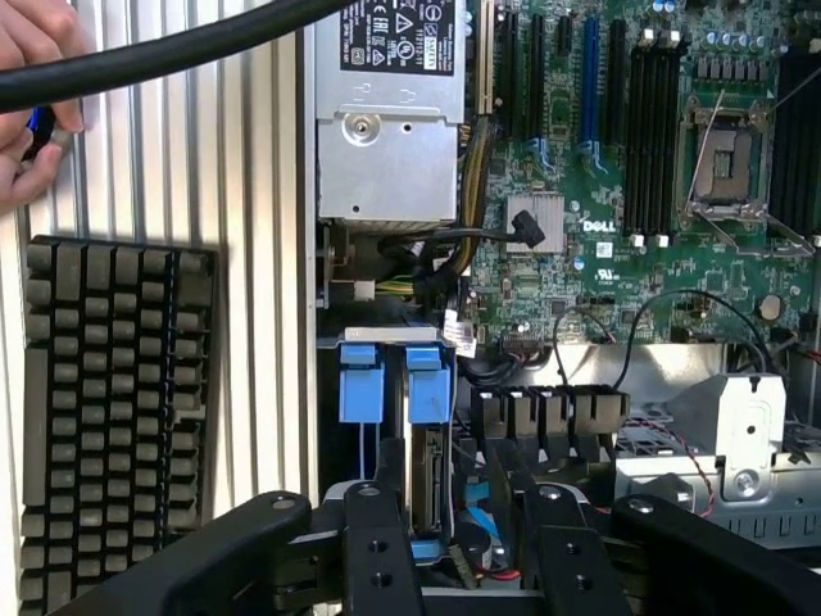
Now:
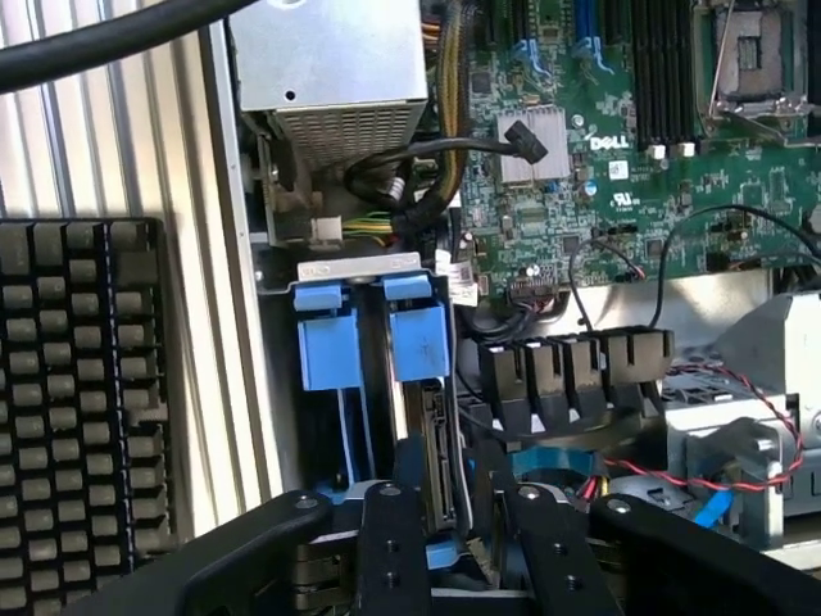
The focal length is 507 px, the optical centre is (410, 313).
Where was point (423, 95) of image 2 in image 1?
[453, 216]
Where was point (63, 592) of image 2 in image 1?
[103, 554]
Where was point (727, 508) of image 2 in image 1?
hidden
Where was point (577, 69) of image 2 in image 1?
[579, 163]
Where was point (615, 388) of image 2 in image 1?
[577, 436]
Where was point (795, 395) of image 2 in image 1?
[723, 457]
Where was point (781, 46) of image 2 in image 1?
[750, 161]
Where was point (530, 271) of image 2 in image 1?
[521, 327]
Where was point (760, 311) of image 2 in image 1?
[704, 384]
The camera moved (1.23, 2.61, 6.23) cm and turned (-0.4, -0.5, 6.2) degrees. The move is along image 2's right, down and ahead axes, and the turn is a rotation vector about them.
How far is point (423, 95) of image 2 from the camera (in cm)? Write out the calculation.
Match in image 1: (453, 216)
Lens distortion: small
Without the rotation = (453, 216) rotated by (0.4, 0.5, -6.2) degrees = (447, 208)
Shift in y = 208 - 95 = 113 px
Pixels from centre = 208 - 313 = -105 px
Depth = (focal length × move down - pixels from centre × move ahead) / shift = (507 × 2.61 - (-105) × 6.23) / 113 = (1323.27 - (-654.15)) / 113 = 1977.42 / 113 = 17.5 cm
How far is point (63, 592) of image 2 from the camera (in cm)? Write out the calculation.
Match in image 1: (103, 554)
Lens distortion: small
Without the rotation = (103, 554) rotated by (0.4, 0.5, -6.2) degrees = (137, 580)
Shift in x = 137 - 63 = 74 px
Pixels from centre = 137 - 410 = -273 px
Depth = (focal length × move right - pixels from centre × move ahead) / shift = (507 × 1.23 - (-273) × 6.23) / 74 = (623.61 - (-1700.79)) / 74 = 2324.4 / 74 = 31.4 cm
